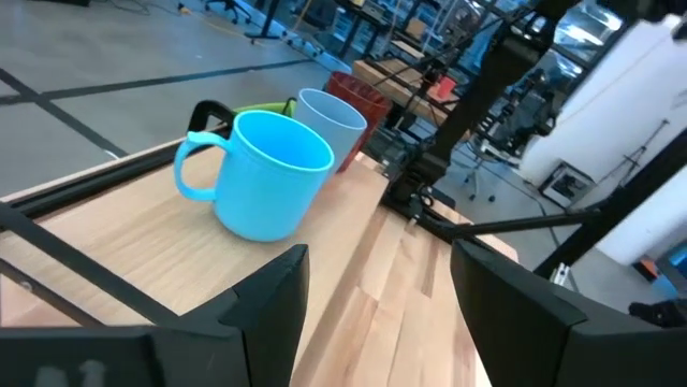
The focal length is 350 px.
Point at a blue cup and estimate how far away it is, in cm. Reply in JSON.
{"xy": [277, 162], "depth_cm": 25.5}
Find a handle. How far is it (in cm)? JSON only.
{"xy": [199, 139], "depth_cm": 25.3}
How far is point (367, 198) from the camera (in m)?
0.475
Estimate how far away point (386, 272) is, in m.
0.619
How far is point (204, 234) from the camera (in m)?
0.288
